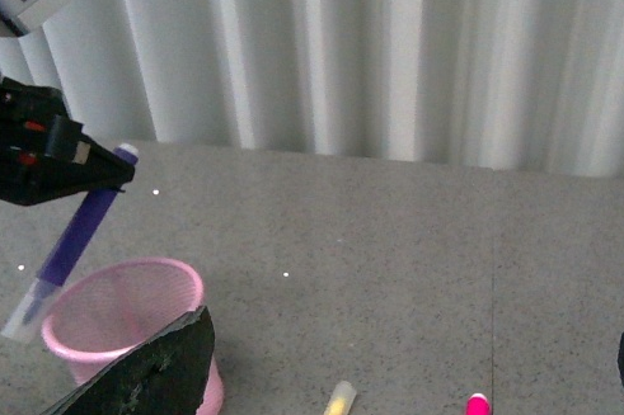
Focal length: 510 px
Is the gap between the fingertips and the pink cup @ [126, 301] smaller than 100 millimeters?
No.

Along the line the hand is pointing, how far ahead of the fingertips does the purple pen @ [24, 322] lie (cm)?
15.1 centimeters.

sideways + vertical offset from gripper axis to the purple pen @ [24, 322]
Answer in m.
Left 0.217 meters, down 0.132 meters.

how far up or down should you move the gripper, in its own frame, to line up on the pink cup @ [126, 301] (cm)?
Down 15.1 centimeters.

